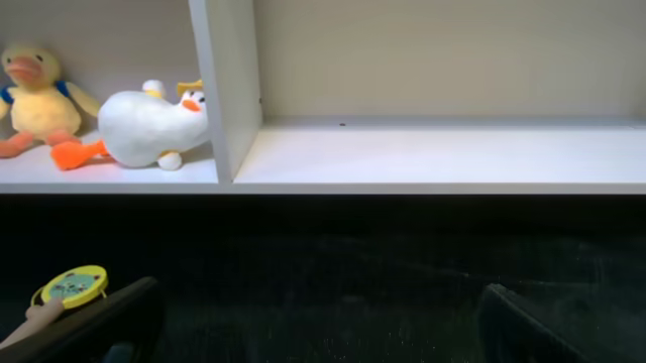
### Is the small yellow rattle drum at (79,285) less than 0.2 m from where the fingers end? Yes or no?
No.

